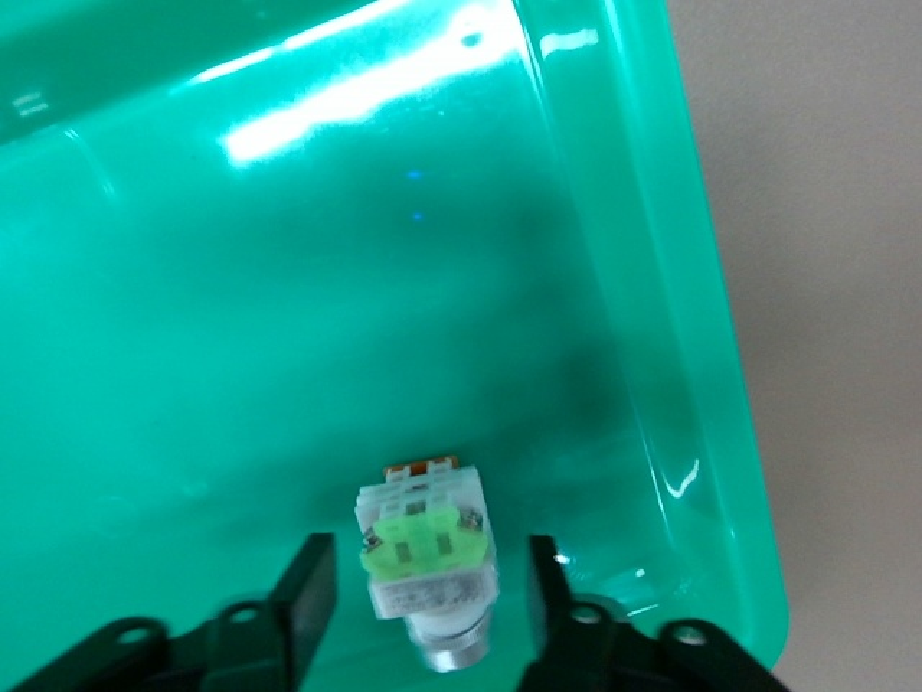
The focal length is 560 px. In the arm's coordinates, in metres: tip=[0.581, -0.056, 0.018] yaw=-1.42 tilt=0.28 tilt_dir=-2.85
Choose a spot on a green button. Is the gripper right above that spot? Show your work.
Green button: at (421, 555)
Going straight down, the gripper lands at: (430, 563)
Offset right in the image ≈ -0.003 m
Offset up in the image ≈ 0.008 m
Image right, in the arm's axes = (cos(yaw), sin(yaw)) = (cos(-1.42), sin(-1.42)) = (0.150, -0.989)
Image up, in the arm's axes = (-sin(yaw), cos(yaw)) = (0.989, 0.150)
Move = offset right × image right + offset up × image up = -0.003 × (0.150, -0.989) + 0.008 × (0.989, 0.150) = (0.007, 0.004) m
Goal = tip + move = (0.581, -0.056) + (0.007, 0.004) = (0.588, -0.052) m
Distance to move = √(0.007² + 0.004²) = 0.008 m
Lined up (within 0.02 m)? 0.008 < 0.02, so yes
